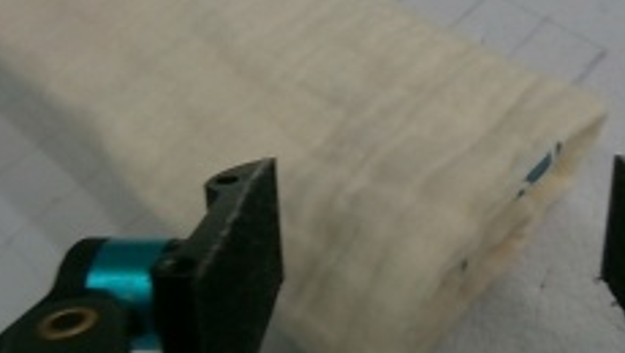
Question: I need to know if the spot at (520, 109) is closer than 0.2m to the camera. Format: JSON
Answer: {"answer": true}

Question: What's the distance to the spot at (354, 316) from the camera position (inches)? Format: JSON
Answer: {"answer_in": 4.0}

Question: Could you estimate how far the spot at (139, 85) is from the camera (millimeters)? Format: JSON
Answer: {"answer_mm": 143}

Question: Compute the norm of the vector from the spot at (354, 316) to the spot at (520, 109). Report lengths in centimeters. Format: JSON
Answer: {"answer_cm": 4.9}

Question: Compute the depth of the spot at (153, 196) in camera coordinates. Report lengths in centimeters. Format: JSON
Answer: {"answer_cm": 12.7}

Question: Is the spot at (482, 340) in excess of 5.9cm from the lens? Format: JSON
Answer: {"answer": true}

